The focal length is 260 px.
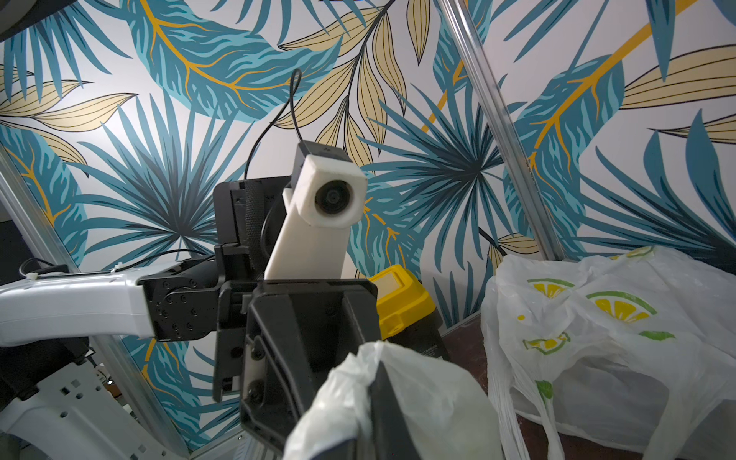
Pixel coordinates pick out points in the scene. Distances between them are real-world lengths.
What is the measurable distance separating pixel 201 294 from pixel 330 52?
0.553 metres

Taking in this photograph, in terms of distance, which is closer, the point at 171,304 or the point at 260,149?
the point at 171,304

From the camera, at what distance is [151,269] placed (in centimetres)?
24.9

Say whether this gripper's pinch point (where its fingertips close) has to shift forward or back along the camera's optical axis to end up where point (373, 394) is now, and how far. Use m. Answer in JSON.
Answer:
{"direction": "back", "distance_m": 0.021}

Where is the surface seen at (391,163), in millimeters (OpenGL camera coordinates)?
(71, 140, -613)

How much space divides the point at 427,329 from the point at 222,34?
2.252ft

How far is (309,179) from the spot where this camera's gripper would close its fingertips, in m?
0.086

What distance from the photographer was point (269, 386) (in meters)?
0.131

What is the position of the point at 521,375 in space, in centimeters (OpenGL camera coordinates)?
(22.4, -19.4, -36.1)

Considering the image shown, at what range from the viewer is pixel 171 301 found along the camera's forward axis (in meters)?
0.214

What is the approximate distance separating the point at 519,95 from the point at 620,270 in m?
0.362

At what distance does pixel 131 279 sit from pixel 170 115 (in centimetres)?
47.8

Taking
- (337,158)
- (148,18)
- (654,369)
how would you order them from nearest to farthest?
(337,158)
(654,369)
(148,18)

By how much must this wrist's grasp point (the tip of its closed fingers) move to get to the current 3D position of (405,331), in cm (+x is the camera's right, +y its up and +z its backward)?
(7.3, -11.3, -33.6)

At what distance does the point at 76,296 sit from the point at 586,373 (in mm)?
572

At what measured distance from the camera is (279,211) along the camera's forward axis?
0.208 metres

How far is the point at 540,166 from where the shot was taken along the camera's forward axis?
1.913ft

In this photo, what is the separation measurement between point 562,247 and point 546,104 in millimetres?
326

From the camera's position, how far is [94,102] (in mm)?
544

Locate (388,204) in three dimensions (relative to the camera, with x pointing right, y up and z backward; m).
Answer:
(0.065, 0.049, -0.621)

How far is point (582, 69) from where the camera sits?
0.415 meters

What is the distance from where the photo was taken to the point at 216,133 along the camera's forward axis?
0.569 metres

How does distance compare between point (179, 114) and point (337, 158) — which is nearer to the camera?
point (337, 158)

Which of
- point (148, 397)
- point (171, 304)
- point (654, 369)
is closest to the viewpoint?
point (171, 304)

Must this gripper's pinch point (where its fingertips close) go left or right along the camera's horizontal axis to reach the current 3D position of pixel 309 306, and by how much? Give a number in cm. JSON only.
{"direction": "left", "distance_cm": 3.2}

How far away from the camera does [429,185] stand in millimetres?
627

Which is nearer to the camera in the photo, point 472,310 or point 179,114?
point 179,114
